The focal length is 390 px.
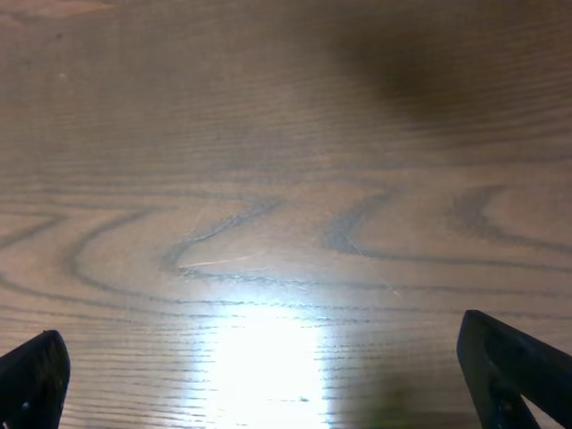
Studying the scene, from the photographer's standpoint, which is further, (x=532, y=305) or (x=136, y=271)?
(x=136, y=271)

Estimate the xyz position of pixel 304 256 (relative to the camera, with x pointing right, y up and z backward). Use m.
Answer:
(0.014, -0.033, -0.304)

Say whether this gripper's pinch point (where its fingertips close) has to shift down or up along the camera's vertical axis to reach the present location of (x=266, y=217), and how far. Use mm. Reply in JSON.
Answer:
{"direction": "up", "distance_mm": 32}

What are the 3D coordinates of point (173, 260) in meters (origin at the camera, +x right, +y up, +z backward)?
(-0.095, -0.038, -0.317)

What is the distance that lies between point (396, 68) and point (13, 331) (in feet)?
1.319

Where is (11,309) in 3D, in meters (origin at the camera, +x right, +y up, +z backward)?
(-0.256, -0.089, -0.337)

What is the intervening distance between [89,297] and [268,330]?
161mm

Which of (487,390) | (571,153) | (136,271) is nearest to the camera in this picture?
(487,390)

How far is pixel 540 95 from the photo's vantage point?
0.282 meters

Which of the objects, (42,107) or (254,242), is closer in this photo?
(254,242)

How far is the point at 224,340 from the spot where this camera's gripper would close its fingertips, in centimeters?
23.2

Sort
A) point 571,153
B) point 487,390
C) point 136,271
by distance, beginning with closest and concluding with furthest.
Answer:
1. point 487,390
2. point 571,153
3. point 136,271

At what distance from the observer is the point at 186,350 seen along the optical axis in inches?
12.47

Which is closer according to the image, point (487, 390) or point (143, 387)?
point (487, 390)

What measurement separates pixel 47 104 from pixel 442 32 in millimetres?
333

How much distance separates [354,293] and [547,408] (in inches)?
9.06

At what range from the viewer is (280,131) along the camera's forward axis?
0.999 ft

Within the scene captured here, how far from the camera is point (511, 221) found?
0.936ft

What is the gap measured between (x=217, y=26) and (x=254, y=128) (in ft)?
0.294

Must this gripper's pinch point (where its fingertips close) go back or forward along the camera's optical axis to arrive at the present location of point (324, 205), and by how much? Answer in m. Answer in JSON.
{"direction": "forward", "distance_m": 0.207}

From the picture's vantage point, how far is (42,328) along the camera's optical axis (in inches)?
13.13

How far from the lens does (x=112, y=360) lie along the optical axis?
1.066 ft

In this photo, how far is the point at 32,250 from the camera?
0.333m

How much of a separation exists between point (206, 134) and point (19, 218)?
0.640ft

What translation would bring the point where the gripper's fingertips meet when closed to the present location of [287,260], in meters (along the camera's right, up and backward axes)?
(0.009, -0.001, -0.211)

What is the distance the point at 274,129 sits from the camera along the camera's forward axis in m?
0.305

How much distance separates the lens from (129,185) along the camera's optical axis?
32.1 cm
